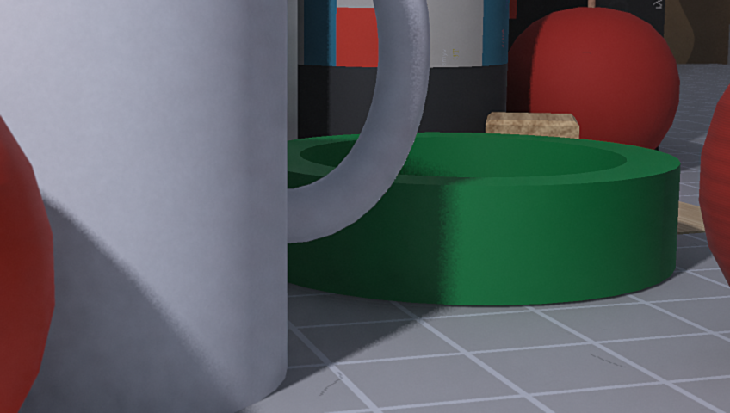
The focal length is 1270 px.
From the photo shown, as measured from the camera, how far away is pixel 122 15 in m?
0.17

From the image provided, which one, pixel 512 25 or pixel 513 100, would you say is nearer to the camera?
pixel 513 100

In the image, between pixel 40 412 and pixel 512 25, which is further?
pixel 512 25

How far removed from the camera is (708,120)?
0.65m

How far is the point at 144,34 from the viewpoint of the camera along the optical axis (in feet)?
0.55

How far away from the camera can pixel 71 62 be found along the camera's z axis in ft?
0.54

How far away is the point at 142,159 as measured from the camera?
0.17 meters

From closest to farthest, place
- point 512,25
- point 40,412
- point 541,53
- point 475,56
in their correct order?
point 40,412, point 475,56, point 541,53, point 512,25

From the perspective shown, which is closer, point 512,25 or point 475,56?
point 475,56

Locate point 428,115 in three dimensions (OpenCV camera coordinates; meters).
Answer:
(0.019, -0.027, 0.375)

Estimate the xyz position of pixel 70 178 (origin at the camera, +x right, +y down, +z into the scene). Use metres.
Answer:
(-0.039, -0.004, 0.168)

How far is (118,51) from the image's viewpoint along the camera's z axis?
0.549ft

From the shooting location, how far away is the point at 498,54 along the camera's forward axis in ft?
1.28

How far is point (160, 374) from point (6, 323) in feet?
0.17

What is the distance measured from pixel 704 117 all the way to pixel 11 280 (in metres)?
0.58

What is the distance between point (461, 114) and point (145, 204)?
0.22m

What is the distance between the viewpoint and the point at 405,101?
233mm

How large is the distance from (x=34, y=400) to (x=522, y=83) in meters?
0.28

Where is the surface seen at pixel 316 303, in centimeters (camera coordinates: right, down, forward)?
(-1.0, 1.9, 25.5)

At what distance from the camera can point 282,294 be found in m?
0.20

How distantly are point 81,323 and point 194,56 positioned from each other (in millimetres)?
39

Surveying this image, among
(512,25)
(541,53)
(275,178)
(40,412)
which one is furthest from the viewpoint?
(512,25)

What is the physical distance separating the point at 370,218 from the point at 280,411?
7.3cm
